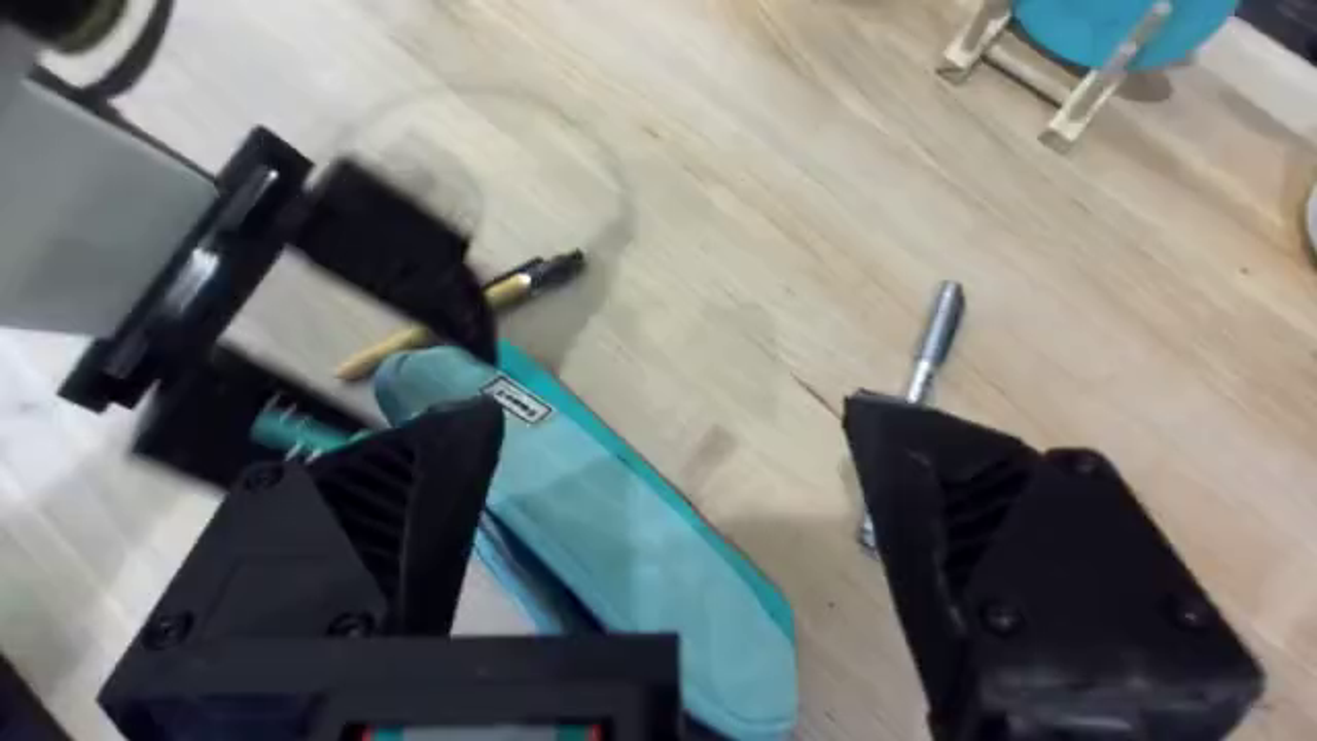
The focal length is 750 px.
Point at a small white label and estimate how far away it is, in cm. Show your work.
Pixel: (523, 404)
Opposite edges: (492, 381), (541, 418)
Size in the image = sqrt((541 - 492)^2 + (418 - 381)^2) = 61 px
Physical size ≈ 3.0 cm
Distance from the camera = focal length * physical size / size in the image = 750 * 3.0 / 61 = 36.9 cm
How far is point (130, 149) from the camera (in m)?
0.188
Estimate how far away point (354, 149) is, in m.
0.441
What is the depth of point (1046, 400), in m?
0.381
